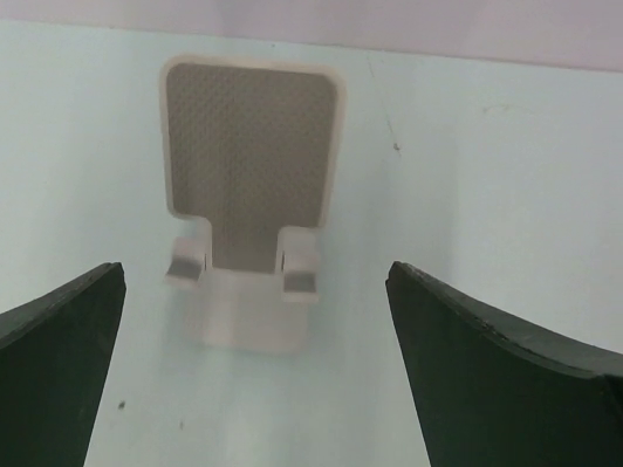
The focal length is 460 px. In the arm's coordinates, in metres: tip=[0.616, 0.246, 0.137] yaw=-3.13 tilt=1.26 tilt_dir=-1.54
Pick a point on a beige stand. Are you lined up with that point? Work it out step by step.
Beige stand: at (253, 171)
Spot straight below the gripper: (268, 321)
Error right in the picture ≈ -0.001 m
Error up in the picture ≈ 0.041 m
Picture right, in the arm's axes = (cos(yaw), sin(yaw)) = (cos(-3.13), sin(-3.13)) = (-1.000, -0.012)
Picture up, in the arm's axes = (-sin(yaw), cos(yaw)) = (0.012, -1.000)
Move = error right × picture right + error up × picture up = -0.001 × (-1.000, -0.012) + 0.041 × (0.012, -1.000) = (0.001, -0.041) m
Target = tip + move = (0.616, 0.246) + (0.001, -0.041) = (0.617, 0.205) m
Distance to move = √(0.001² + (-0.041)²) = 0.041 m
Lined up (within 0.02 m)? 0.041 ≥ 0.02, so no
